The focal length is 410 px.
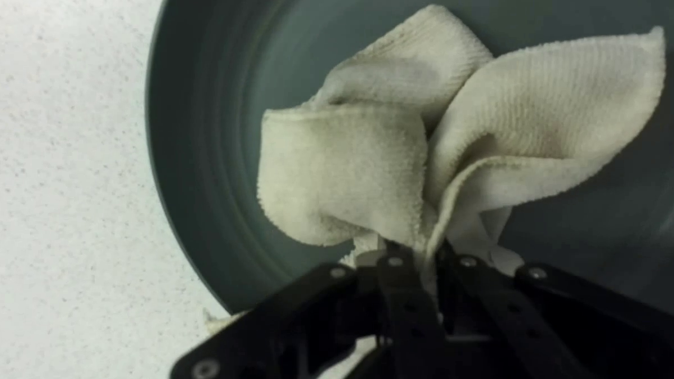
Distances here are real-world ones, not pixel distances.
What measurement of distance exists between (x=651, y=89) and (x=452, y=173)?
0.215 ft

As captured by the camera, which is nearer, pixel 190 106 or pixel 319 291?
pixel 319 291

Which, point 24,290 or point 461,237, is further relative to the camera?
point 24,290

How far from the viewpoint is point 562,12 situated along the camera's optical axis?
0.168 meters

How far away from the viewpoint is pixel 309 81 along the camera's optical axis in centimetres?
19.4

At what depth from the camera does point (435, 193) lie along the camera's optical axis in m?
0.151

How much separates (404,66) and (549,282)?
100mm

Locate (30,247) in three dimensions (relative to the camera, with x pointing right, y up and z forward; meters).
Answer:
(-0.204, -0.039, 0.271)

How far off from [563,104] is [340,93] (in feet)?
0.263

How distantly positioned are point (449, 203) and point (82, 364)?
30.3cm

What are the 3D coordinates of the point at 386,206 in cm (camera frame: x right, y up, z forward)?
(1.7, -0.6, 14.7)

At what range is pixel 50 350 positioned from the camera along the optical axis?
0.302m

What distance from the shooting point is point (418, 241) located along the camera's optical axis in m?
0.148

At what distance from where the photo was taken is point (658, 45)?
0.132 meters

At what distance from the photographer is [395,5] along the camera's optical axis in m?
0.178

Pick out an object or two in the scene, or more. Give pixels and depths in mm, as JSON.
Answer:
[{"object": "cream towel", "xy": [345, 168], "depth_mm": 151}]

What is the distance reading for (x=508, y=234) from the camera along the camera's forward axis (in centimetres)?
20.0

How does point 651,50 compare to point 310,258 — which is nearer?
point 651,50
